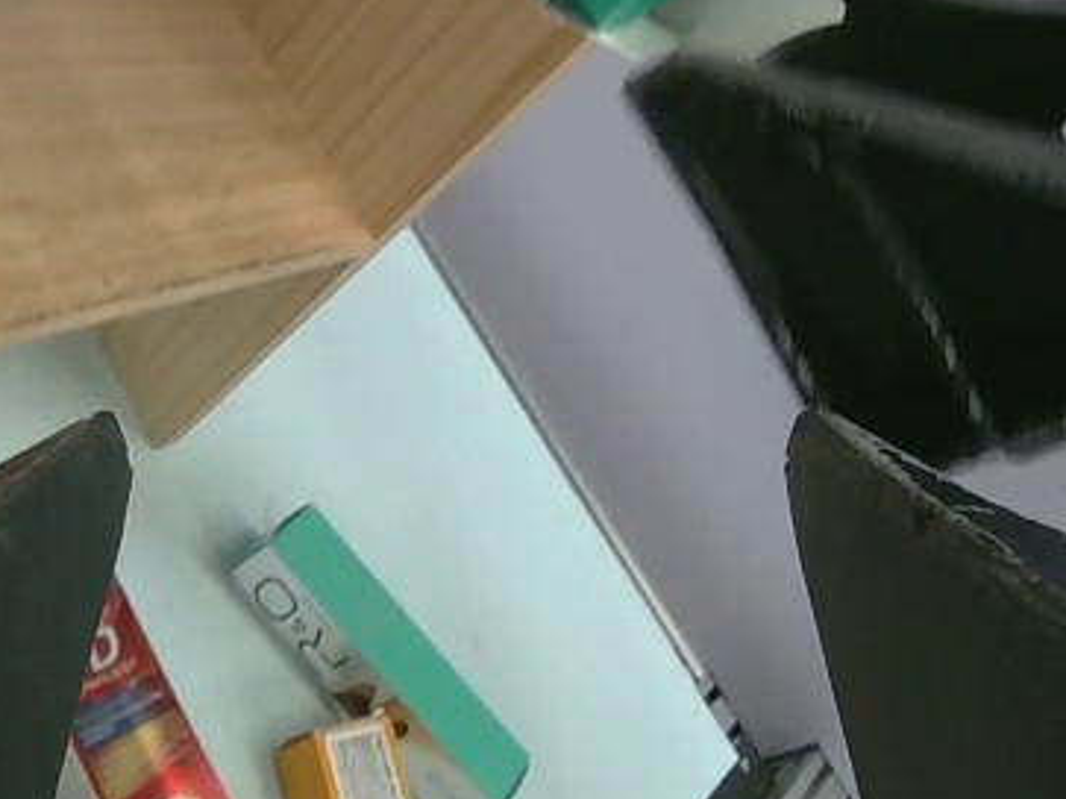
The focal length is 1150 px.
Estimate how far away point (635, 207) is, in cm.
85.8
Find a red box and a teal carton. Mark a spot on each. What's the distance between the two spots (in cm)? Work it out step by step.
Red box: at (145, 788), depth ≈ 49.6 cm
Teal carton: at (309, 583), depth ≈ 59.6 cm
Difference in the image plane ≈ 8.8 cm
Depth difference = 59.6 - 49.6 = 10.0 cm
Straight-line distance = √(difference in the image plane² + depth difference²) = √(8.8² + 10.0²) = 13.3 cm
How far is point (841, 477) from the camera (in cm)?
12.8
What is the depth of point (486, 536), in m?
0.769
